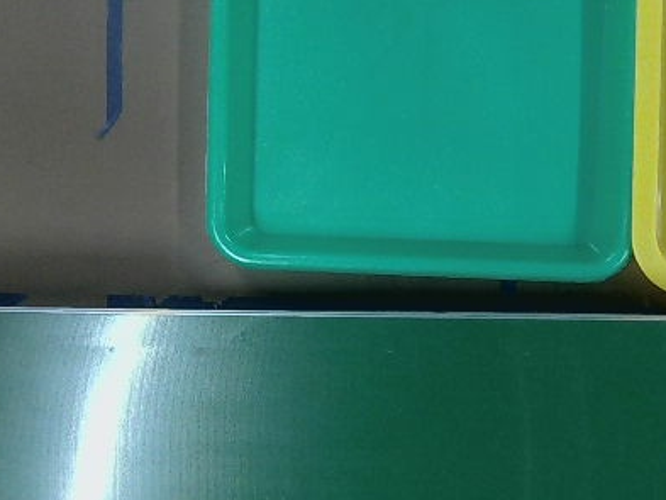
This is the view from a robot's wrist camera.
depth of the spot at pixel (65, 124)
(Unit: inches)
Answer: 20.0
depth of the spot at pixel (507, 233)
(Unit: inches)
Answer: 18.7
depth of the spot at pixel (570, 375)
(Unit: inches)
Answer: 16.0
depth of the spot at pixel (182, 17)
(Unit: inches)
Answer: 19.6
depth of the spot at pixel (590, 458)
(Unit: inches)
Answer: 16.0
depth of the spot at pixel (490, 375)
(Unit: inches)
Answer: 16.2
